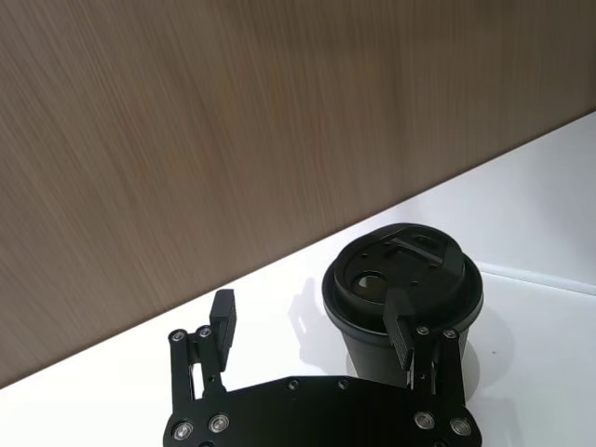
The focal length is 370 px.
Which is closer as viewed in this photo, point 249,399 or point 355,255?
point 249,399

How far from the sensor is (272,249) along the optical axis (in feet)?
1.378

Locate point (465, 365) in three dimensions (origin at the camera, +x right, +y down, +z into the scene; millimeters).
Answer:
(119, 99, 257)

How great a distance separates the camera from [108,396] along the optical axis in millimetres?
309

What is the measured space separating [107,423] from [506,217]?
43.1cm

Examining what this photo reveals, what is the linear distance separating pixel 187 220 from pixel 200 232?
0.063 ft

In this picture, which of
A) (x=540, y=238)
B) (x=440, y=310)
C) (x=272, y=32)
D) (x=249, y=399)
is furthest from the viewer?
(x=540, y=238)

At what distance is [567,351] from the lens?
252mm

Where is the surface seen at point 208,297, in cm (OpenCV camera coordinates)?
(-9.6, 7.8, 39.5)

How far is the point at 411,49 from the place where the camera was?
1.305ft

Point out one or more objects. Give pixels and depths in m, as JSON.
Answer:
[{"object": "cup", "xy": [372, 274], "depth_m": 0.200}]

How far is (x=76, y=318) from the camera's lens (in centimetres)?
34.9

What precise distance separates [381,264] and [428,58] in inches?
12.41

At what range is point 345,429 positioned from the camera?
103 mm

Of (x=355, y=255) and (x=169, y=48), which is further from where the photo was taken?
(x=169, y=48)

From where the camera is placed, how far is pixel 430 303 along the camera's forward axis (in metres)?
0.178

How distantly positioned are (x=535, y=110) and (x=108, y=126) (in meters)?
0.565

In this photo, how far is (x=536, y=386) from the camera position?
0.774ft
